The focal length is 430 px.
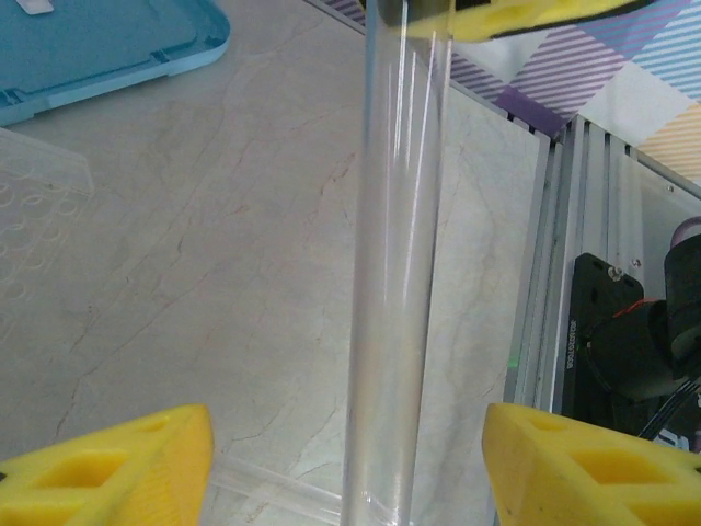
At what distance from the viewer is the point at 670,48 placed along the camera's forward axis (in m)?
0.43

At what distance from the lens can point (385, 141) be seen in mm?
71

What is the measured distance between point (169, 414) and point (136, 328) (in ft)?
0.59

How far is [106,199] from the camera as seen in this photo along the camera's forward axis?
271mm

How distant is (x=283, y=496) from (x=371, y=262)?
0.669 feet

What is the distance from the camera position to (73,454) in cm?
6.9

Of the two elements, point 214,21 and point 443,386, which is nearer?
point 443,386

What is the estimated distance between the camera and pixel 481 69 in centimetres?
51.4

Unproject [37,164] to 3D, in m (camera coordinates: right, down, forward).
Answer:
(-0.191, -0.062, 0.265)

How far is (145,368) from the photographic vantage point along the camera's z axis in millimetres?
236

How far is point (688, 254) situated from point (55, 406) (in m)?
0.37

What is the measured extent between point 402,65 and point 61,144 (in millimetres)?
289

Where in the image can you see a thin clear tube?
(397, 275)

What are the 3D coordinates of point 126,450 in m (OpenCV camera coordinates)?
(-0.035, 0.030, 0.069)

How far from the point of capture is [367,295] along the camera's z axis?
0.08 metres

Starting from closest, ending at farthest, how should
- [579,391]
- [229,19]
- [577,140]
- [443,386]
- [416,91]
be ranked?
[416,91] → [443,386] → [579,391] → [229,19] → [577,140]

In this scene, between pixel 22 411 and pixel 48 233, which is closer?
pixel 22 411

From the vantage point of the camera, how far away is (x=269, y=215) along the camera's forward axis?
12.08 inches
